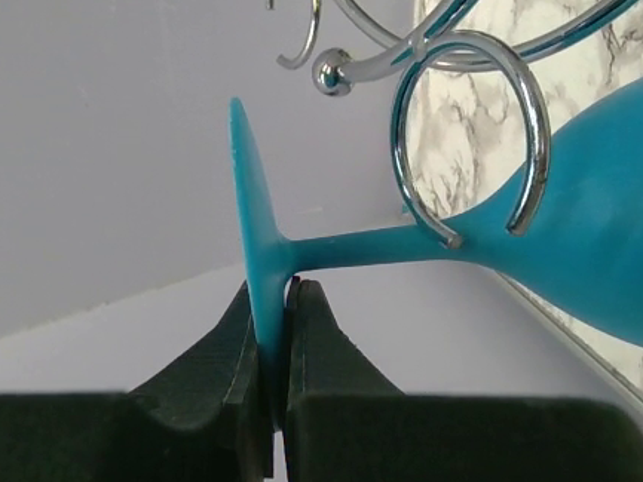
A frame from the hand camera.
Of the spot at (92, 281) and the spot at (621, 334), which sits deeper in the scene?
Answer: The spot at (92, 281)
In this picture, how far from the camera is the spot at (291, 122)?
Answer: 575 mm
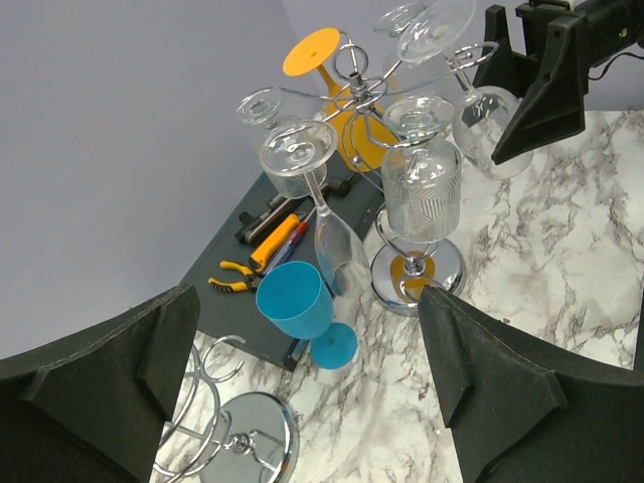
Of the spot at (219, 158) and the spot at (37, 32), which sits deeper in the scene?
Answer: The spot at (219, 158)
In this picture, how far from the camera is the spot at (35, 461)?
Answer: 70 mm
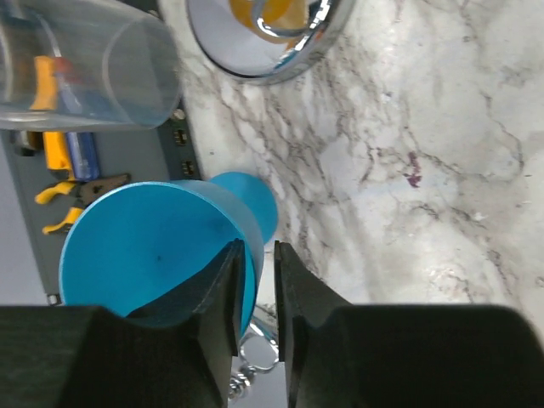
Of the spot at (287, 218) and the spot at (283, 25), which sits deeper in the scene?
Answer: The spot at (287, 218)
In this picture, how far from the camera is the spot at (394, 67)?
Answer: 227 mm
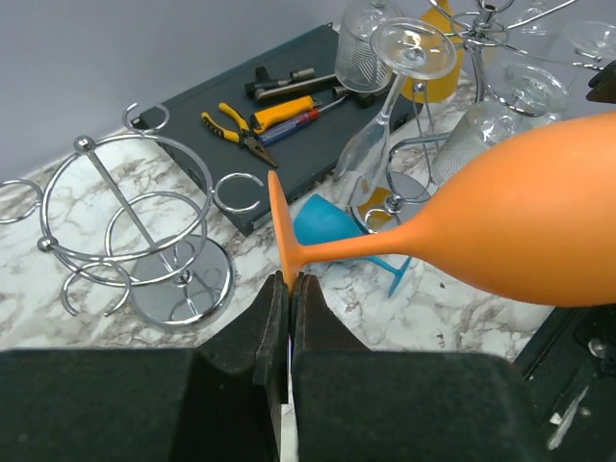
Of the spot at (137, 96) and the spot at (13, 235), which sits deeper in the scene?
Answer: The spot at (137, 96)
In this picture, how far from the camera is the spot at (15, 62)?
Answer: 501 mm
